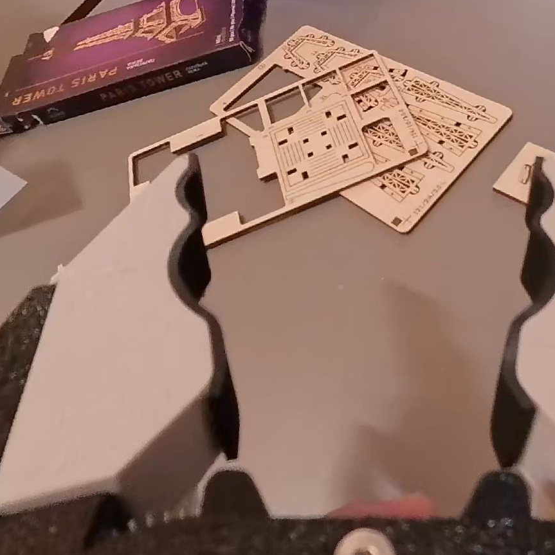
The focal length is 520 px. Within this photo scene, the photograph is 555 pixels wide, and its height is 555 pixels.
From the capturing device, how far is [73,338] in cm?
8.8

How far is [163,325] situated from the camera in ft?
0.29

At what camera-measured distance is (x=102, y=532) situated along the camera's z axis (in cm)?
6.6

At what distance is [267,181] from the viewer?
286 mm

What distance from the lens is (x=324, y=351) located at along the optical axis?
0.23 m

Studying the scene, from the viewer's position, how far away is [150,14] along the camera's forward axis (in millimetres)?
379

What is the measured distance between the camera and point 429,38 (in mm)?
290

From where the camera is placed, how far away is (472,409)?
0.19 meters
